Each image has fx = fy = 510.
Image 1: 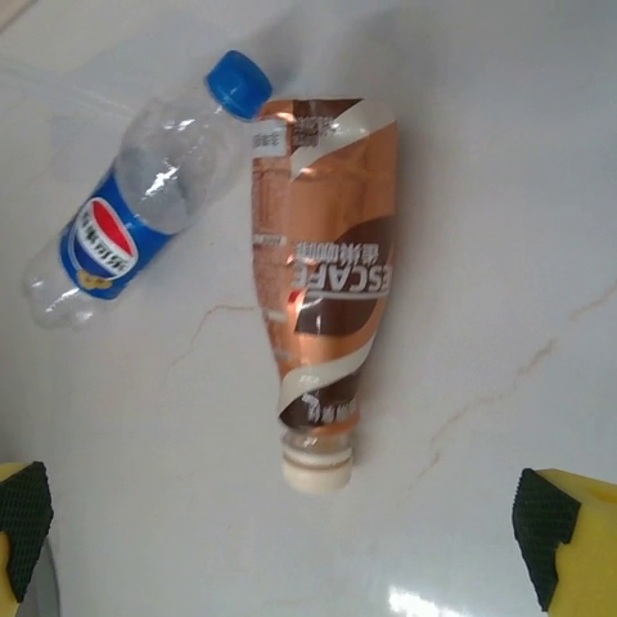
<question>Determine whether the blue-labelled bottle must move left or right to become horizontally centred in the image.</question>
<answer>right</answer>
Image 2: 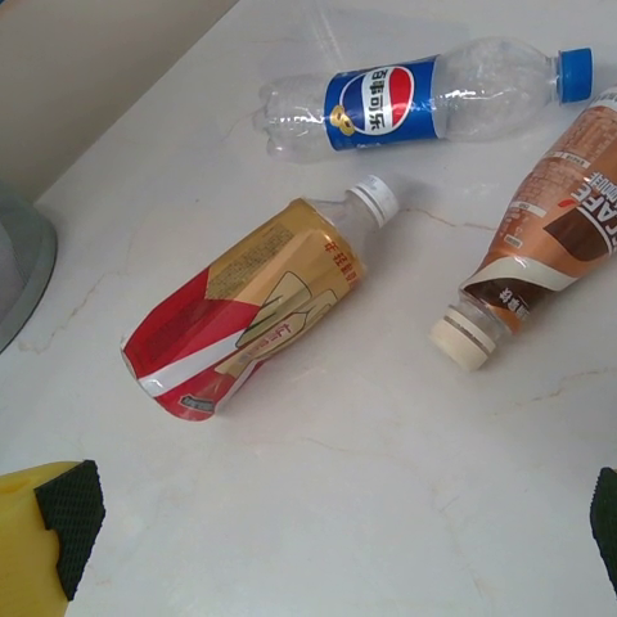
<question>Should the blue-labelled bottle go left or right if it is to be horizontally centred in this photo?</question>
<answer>left</answer>
